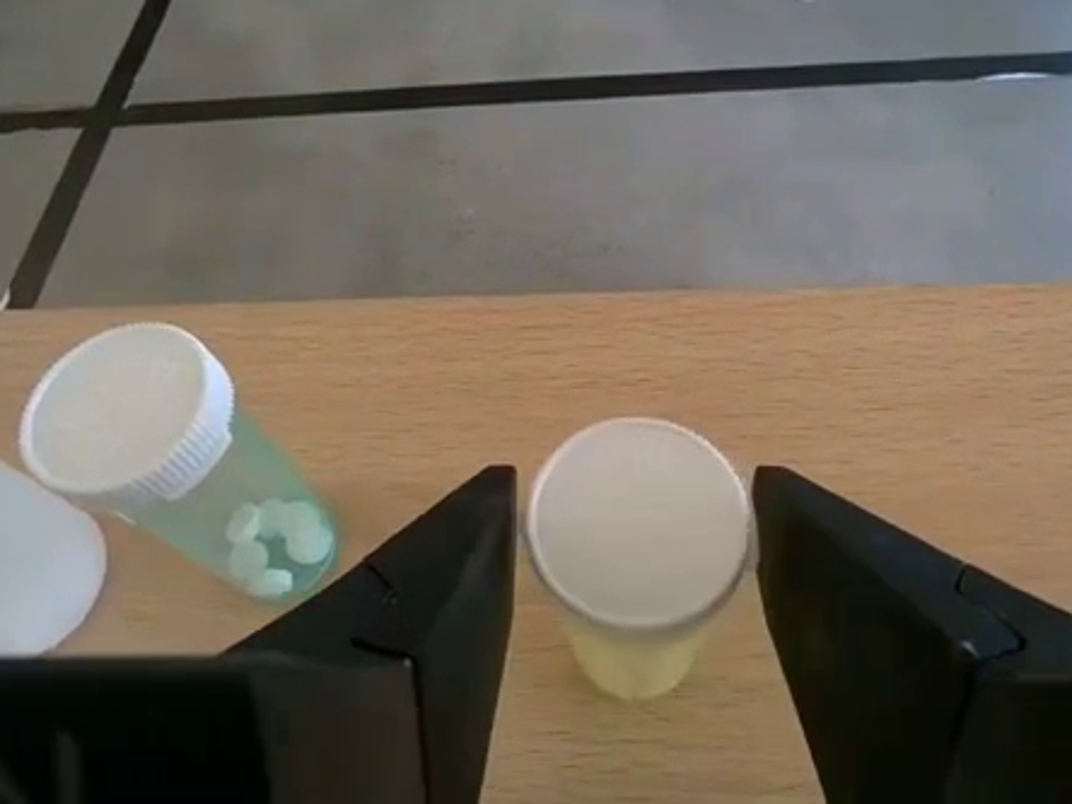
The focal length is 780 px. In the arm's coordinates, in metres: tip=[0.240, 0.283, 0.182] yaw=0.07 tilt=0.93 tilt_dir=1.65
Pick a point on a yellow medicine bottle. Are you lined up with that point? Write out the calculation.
Yellow medicine bottle: at (641, 568)
Going straight down, the gripper lands at: (632, 513)
Offset right in the image ≈ -0.001 m
Offset up in the image ≈ -0.013 m
Image right, in the arm's axes = (cos(yaw), sin(yaw)) = (cos(0.07), sin(0.07)) = (0.998, 0.070)
Image up, in the arm's axes = (-sin(yaw), cos(yaw)) = (-0.070, 0.998)
Move = offset right × image right + offset up × image up = -0.001 × (0.998, 0.070) + (-0.013) × (-0.070, 0.998) = (0.000, -0.013) m
Target = tip + move = (0.240, 0.283) + (0.000, -0.013) = (0.240, 0.270) m
Distance to move = √(0.000² + (-0.013)²) = 0.013 m
Lined up (within 0.02 m)? 0.013 < 0.02, so yes
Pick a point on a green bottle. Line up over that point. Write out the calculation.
Green bottle: at (177, 457)
Going straight down, the gripper lands at: (632, 513)
Offset right in the image ≈ -0.060 m
Offset up in the image ≈ 0.002 m
Image right, in the arm's axes = (cos(yaw), sin(yaw)) = (cos(0.07), sin(0.07)) = (0.998, 0.070)
Image up, in the arm's axes = (-sin(yaw), cos(yaw)) = (-0.070, 0.998)
Move = offset right × image right + offset up × image up = -0.060 × (0.998, 0.070) + 0.002 × (-0.070, 0.998) = (-0.060, -0.002) m
Target = tip + move = (0.240, 0.283) + (-0.060, -0.002) = (0.180, 0.281) m
Distance to move = √((-0.060)² + (-0.002)²) = 0.060 m
Already lined up (within 0.02 m)? 0.060 ≥ 0.02, so no
